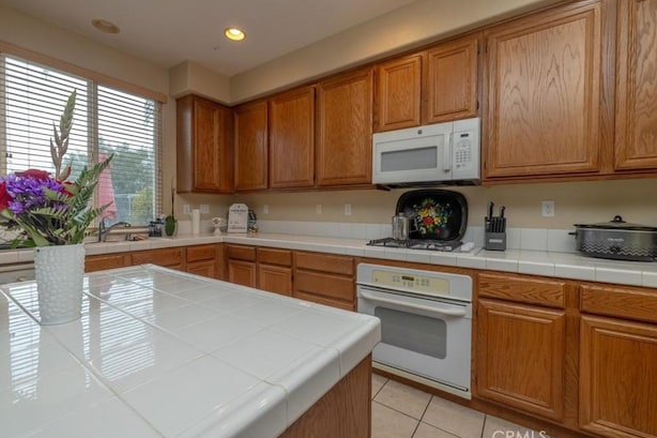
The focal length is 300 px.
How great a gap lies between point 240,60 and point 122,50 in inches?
41.8

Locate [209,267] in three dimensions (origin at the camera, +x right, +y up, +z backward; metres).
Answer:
(-1.16, -0.46, -2.92)

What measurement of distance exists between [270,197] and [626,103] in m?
2.98

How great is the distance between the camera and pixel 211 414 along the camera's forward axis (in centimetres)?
42

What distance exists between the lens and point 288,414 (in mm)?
483

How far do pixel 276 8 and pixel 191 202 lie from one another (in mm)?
2144

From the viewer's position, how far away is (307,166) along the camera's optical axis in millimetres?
2828

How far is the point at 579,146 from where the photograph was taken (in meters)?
1.74

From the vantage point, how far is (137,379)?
0.51 m

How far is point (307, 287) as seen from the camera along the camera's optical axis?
245cm

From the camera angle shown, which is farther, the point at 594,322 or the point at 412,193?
the point at 412,193

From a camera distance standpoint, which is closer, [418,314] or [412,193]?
[418,314]

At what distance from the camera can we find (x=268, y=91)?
3032mm

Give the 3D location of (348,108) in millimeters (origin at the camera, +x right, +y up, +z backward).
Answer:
(165, 930, -2561)

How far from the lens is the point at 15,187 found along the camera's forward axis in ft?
2.28

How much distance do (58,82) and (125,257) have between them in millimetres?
1541

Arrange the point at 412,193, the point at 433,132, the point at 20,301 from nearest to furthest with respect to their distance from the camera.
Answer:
1. the point at 20,301
2. the point at 433,132
3. the point at 412,193

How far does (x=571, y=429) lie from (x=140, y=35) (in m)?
3.99

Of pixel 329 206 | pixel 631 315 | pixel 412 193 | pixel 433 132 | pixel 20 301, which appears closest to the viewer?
pixel 20 301

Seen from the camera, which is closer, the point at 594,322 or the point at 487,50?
the point at 594,322

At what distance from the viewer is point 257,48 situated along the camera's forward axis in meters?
2.78

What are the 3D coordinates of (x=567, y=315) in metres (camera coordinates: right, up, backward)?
(1.18, -0.48, -1.52)

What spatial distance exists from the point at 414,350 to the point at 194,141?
9.16ft
